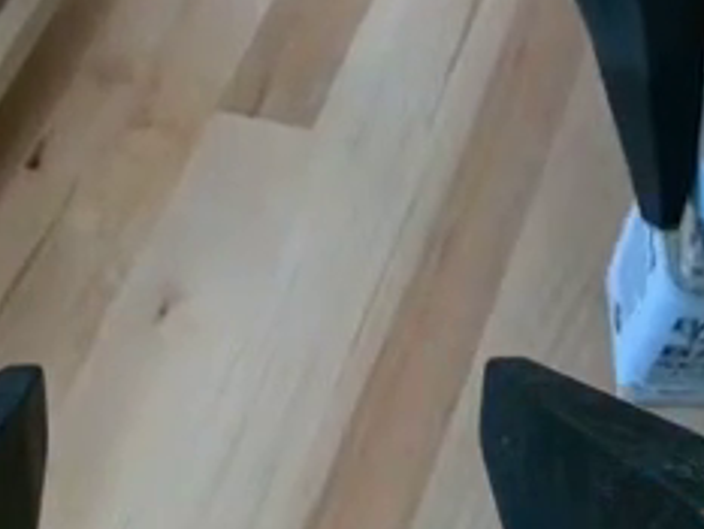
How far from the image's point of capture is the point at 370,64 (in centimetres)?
39.7

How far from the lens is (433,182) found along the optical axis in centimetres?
36.5

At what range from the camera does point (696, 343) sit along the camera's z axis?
0.240 meters

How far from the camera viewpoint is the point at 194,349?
35.0 centimetres

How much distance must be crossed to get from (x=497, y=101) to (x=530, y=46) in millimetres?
28

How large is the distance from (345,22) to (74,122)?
124mm

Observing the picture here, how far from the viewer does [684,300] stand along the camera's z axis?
0.718 ft

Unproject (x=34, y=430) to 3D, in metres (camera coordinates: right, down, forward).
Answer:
(-0.032, 0.017, 0.097)

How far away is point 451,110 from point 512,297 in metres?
0.081

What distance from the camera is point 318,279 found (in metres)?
0.354

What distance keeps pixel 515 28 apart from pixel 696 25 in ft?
0.668

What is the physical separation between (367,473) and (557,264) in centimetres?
9.3

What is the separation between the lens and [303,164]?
1.244 ft

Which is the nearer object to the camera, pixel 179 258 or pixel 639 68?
pixel 639 68

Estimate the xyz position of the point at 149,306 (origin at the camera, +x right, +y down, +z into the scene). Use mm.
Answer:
(-76, 16, 361)

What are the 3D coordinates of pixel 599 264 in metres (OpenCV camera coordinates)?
(0.078, 0.000, 0.338)

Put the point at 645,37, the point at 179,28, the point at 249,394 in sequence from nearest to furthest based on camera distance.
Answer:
the point at 645,37
the point at 249,394
the point at 179,28

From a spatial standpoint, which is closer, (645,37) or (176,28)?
(645,37)

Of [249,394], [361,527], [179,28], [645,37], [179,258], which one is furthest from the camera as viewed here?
[179,28]

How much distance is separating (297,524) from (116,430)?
7.4cm

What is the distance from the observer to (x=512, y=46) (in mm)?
388

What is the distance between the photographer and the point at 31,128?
1.367ft

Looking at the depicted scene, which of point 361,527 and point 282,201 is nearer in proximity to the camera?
point 361,527
